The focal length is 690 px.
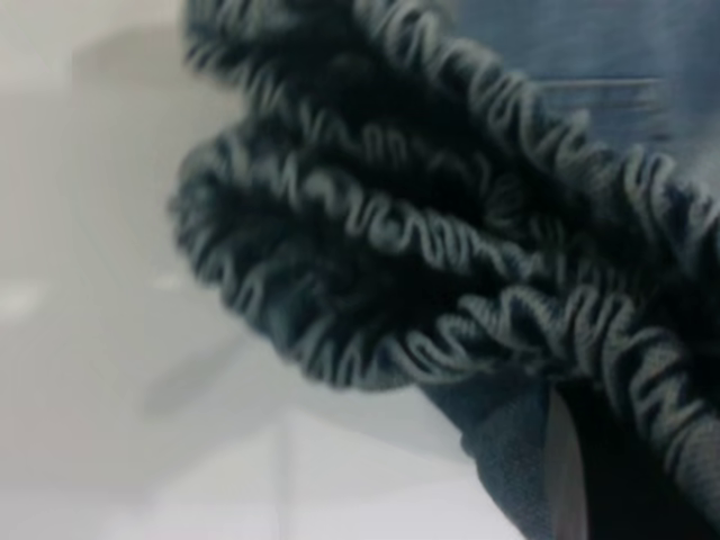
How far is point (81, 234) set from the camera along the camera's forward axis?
178 millimetres

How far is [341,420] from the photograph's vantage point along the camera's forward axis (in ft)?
0.690

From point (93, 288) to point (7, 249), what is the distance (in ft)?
0.072

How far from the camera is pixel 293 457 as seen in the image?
0.664 feet

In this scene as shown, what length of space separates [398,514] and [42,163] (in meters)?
0.145

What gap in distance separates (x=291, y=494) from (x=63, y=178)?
108 mm

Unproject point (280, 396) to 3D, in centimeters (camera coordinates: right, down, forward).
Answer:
(-2.5, 3.5, 20.1)

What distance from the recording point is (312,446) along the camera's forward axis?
20.5 cm

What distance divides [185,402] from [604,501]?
0.128m

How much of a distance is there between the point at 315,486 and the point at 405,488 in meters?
0.031

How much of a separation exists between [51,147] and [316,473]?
116mm

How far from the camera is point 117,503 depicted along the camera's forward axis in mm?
182

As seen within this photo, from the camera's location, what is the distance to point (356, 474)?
212 millimetres

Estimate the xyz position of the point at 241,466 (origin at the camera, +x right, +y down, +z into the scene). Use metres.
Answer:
(-0.036, 0.053, 0.196)

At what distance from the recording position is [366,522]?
213mm

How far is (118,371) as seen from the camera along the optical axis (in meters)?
0.181

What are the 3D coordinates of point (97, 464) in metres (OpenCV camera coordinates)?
(-0.070, 0.048, 0.179)

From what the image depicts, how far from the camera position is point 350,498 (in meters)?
0.211
